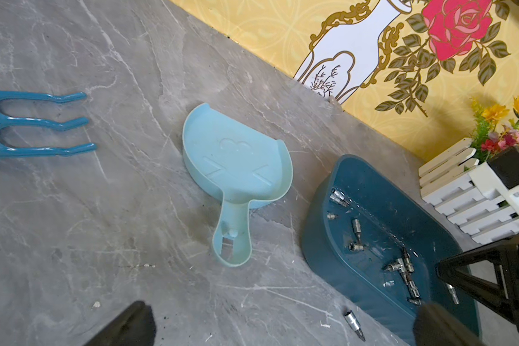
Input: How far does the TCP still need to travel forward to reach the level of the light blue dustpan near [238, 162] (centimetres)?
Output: It's 25.6cm.
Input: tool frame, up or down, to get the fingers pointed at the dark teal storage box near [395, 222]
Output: It's down.
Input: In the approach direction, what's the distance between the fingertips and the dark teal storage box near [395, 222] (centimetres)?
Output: The dark teal storage box near [395, 222]: 27.8cm.
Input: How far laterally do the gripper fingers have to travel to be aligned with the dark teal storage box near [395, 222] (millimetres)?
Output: 177mm right or so.
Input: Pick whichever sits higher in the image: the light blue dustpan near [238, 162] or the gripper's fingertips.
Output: In the image, the light blue dustpan near [238, 162] appears higher than the gripper's fingertips.
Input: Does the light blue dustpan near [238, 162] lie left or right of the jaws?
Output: Looks like left.
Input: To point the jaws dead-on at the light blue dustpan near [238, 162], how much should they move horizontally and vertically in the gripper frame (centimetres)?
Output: You'd move 5.4cm left and 7.5cm down.
